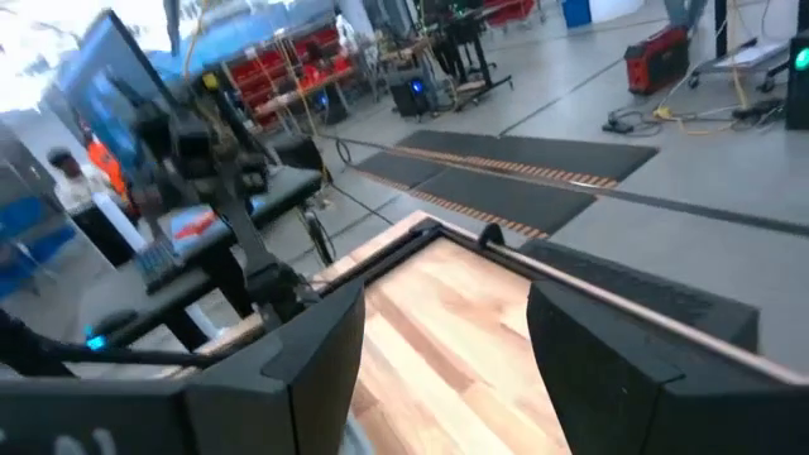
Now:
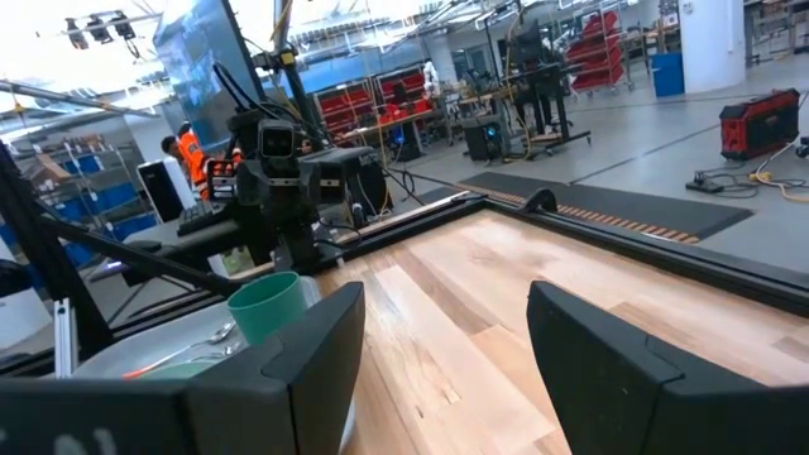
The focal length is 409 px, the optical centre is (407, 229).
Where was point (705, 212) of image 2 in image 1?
[620, 154]
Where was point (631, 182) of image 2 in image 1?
[554, 128]
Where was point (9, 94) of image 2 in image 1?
out of view
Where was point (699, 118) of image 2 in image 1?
[607, 50]
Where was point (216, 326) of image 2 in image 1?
hidden
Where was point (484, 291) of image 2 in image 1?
[462, 344]
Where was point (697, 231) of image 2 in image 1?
[615, 175]
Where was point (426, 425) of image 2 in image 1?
out of view
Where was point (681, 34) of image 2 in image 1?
out of view
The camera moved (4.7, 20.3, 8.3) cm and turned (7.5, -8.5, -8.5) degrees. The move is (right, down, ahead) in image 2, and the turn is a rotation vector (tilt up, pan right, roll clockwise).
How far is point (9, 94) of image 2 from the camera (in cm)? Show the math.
In image 1: out of view, so can't triangulate
Depth ≈ 419.7 cm
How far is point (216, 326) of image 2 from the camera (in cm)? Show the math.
In image 1: hidden, so can't triangulate
Depth ≈ 62.7 cm
